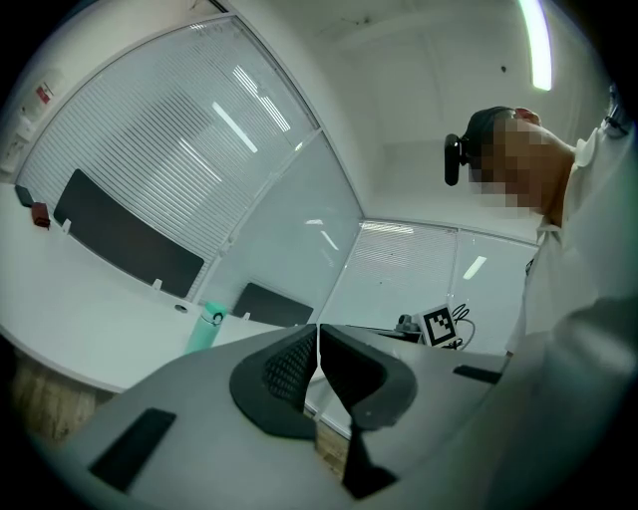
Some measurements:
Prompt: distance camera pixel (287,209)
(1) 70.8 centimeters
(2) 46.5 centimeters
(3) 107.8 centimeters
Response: (3)

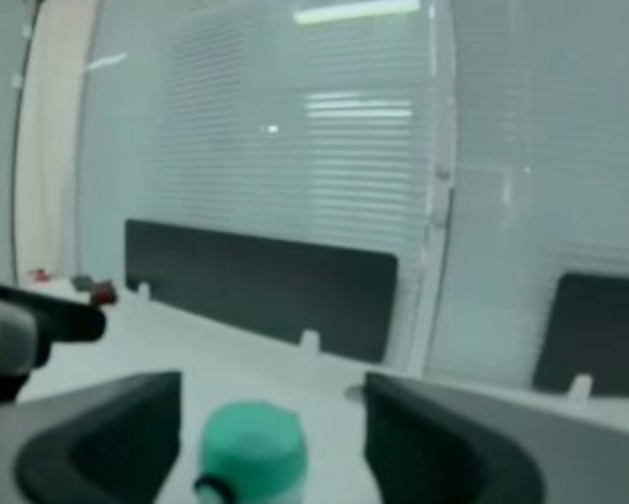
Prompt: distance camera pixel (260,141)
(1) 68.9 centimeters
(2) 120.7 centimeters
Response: (1)

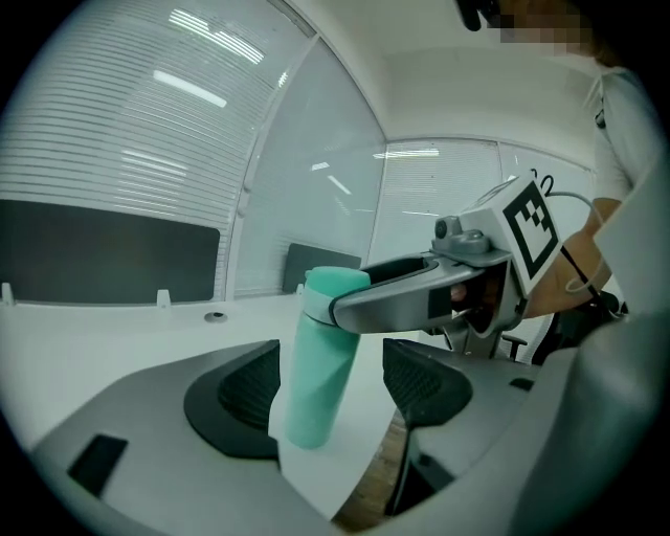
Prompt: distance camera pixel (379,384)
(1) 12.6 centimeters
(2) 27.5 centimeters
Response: (2)

